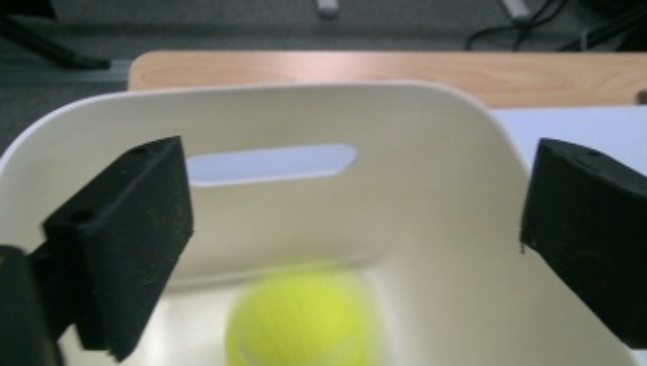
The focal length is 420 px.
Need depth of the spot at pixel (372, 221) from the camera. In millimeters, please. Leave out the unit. 252
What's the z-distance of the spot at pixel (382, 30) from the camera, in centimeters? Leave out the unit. 155.9
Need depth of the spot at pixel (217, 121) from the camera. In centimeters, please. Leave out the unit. 17.2
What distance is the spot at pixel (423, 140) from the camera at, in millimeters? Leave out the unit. 200
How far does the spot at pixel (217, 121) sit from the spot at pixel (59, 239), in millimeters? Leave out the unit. 112
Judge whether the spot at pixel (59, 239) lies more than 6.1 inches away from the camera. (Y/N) N
